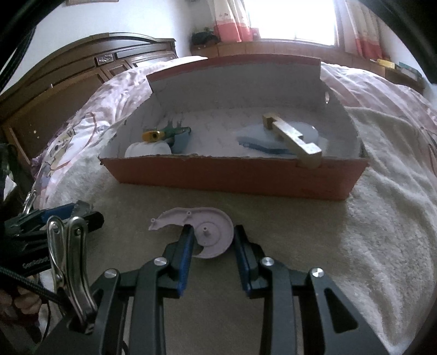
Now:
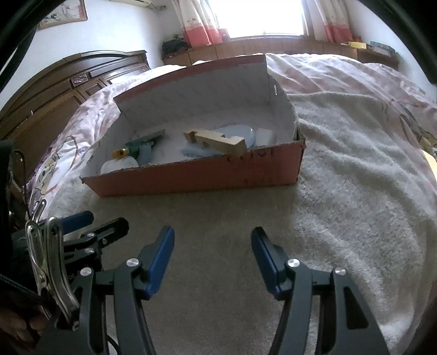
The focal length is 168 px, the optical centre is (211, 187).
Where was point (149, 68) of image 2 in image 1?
[176, 57]
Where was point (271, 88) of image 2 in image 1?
[321, 95]
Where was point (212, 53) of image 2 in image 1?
[241, 50]
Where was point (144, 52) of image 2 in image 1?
[173, 40]
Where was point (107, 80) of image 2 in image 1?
[133, 63]
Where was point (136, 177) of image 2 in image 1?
[174, 166]
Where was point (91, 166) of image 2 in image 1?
[112, 146]
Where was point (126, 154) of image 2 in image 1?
[160, 138]
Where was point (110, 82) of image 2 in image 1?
[135, 65]
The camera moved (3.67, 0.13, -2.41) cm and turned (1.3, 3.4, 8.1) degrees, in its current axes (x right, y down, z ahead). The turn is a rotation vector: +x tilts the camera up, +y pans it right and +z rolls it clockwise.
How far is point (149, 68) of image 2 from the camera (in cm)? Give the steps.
Same point in image 1: (176, 57)
Lens distortion: too large to triangulate
Depth ~ 149.5 cm
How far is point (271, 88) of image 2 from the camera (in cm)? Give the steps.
Same point in image 1: (321, 95)
Lens distortion: too large to triangulate
Depth ~ 20.8 cm
